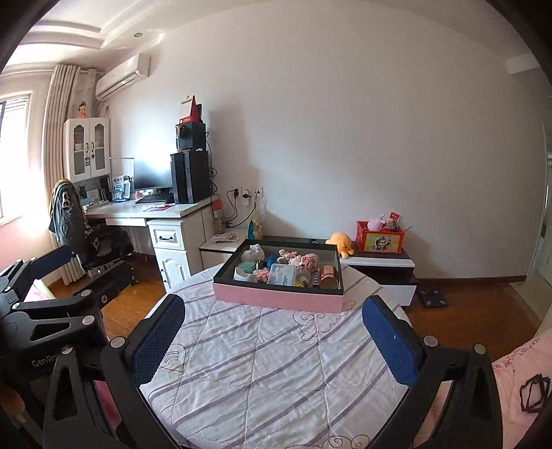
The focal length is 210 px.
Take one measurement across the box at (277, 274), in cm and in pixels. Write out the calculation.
Actual size ~ 29.4 cm
Endpoints: (219, 270), (342, 279)
Size in the image = sqrt((342 - 219)**2 + (279 - 270)**2) = 123 px
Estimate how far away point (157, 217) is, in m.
1.25
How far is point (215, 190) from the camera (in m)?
1.70
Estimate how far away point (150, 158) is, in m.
1.55
